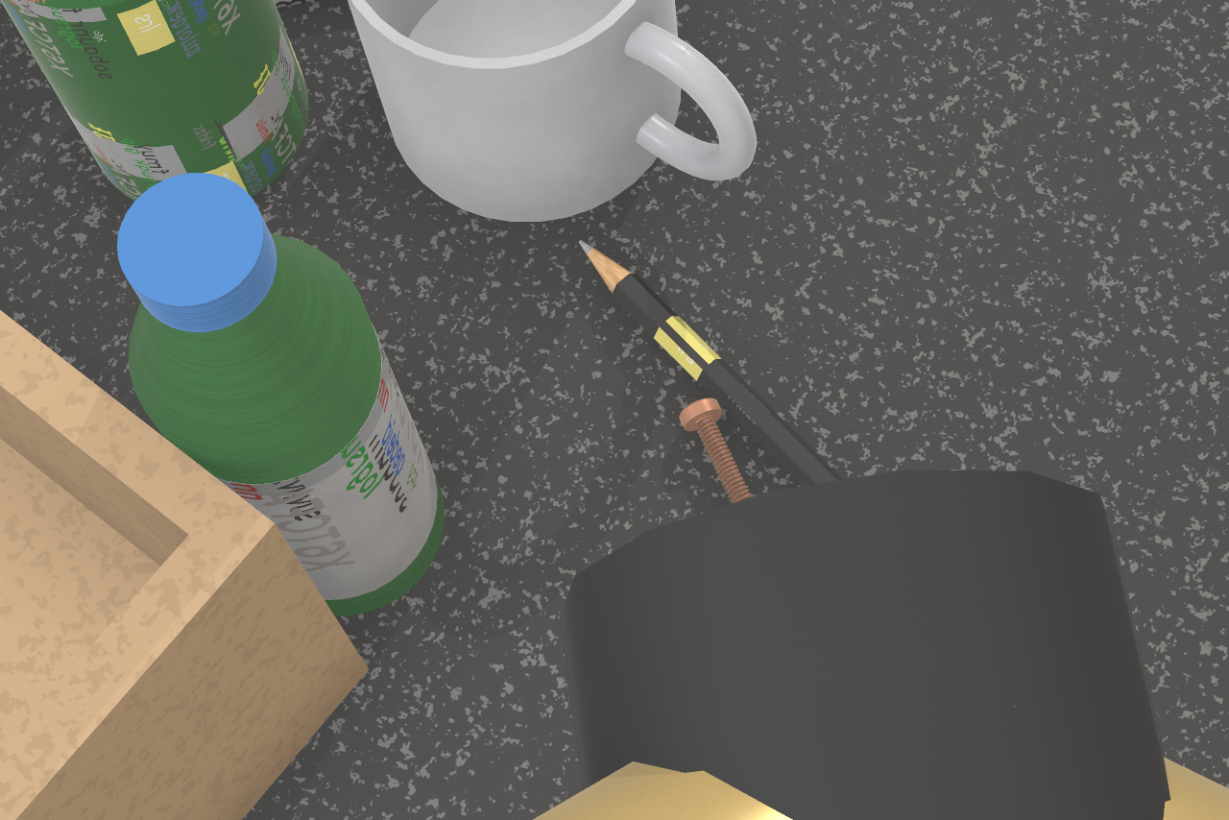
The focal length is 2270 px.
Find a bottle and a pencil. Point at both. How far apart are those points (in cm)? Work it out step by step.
Bottle: pixel (278, 387), depth ≈ 48.6 cm
Pencil: pixel (712, 373), depth ≈ 61.9 cm
Difference in the image plane ≈ 9.9 cm
Depth difference = 61.9 - 48.6 = 13.3 cm
Total distance = sqrt(difference in the image plane^2 + depth difference^2) = sqrt(9.9^2 + 13.3^2) = 16.6 cm
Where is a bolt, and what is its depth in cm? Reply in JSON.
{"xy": [714, 445], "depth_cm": 61.3}
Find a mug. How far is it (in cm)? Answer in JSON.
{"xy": [546, 102], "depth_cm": 58.9}
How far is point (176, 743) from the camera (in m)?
0.52
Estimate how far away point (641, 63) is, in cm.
60.3
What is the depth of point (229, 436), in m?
0.49
